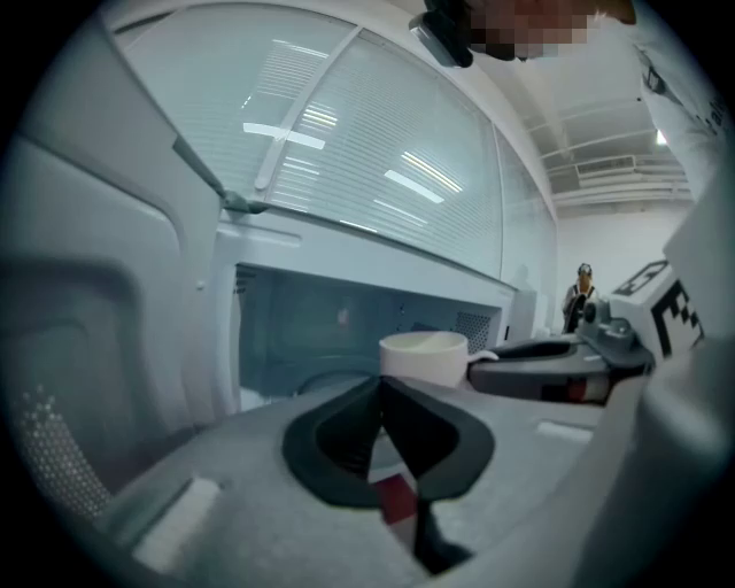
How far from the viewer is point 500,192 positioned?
0.901m

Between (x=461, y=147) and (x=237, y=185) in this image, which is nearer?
(x=237, y=185)

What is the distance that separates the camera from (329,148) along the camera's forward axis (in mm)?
411

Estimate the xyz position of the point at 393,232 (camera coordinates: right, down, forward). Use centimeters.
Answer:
(7.3, -19.2, 52.9)

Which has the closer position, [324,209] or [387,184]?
[324,209]

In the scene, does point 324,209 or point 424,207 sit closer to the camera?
point 324,209

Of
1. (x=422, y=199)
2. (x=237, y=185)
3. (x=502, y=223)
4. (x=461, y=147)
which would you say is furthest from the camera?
(x=502, y=223)

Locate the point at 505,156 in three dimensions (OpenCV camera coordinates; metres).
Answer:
(1.133, -1.144, 0.997)

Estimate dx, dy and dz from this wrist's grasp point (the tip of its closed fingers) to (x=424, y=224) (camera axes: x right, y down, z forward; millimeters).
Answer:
(189, -304, 482)

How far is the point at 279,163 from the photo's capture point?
349 millimetres

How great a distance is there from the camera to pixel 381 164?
497 millimetres

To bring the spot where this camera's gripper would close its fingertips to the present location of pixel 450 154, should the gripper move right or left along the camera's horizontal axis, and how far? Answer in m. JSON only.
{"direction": "right", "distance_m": 0.381}

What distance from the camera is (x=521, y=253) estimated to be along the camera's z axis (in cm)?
109.9

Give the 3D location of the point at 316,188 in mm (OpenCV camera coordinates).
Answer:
(-143, -277, 408)

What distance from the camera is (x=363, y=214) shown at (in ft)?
1.567

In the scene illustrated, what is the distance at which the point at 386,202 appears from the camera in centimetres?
51.2

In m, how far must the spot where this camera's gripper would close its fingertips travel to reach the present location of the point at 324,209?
0.435

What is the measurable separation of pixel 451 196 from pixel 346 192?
1.629 ft

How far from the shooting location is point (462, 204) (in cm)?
70.0

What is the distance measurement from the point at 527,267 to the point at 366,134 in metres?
1.576

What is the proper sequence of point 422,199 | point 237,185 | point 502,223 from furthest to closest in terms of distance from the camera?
point 502,223 > point 422,199 > point 237,185

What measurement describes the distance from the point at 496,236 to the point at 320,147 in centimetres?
100.8

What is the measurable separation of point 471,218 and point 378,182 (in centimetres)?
52.4

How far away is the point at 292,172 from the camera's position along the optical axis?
1.224 ft

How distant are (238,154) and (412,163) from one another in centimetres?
57.2

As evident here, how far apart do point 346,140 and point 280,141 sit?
0.200m
